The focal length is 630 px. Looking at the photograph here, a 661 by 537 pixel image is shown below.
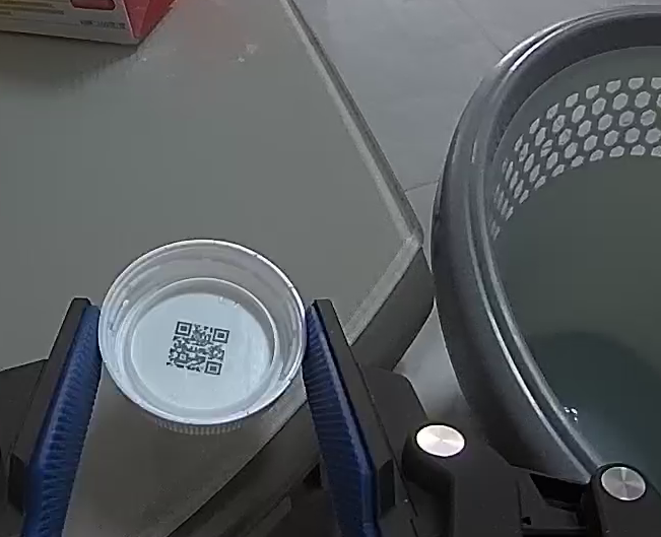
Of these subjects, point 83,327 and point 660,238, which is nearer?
point 83,327

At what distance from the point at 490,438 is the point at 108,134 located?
0.524ft

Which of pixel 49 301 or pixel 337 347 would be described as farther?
pixel 49 301

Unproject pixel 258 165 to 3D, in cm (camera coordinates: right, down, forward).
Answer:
(-2.2, -3.2, 19.2)

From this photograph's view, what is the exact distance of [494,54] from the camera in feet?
4.387

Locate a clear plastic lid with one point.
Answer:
[202, 351]

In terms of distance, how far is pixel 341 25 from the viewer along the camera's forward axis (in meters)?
1.421

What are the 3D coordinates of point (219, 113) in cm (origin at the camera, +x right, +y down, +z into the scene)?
(-3.7, -5.3, 20.6)

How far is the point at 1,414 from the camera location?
0.266 feet

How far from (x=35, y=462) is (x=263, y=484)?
81 millimetres

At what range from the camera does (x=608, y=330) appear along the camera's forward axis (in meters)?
0.423

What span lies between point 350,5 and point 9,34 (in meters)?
1.357

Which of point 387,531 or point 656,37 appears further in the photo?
point 656,37

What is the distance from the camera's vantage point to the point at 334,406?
97 millimetres

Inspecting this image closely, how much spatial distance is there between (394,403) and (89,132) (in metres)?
0.159

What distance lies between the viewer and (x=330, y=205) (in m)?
0.183

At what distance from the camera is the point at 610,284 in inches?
15.25

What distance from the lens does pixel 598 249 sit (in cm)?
36.1
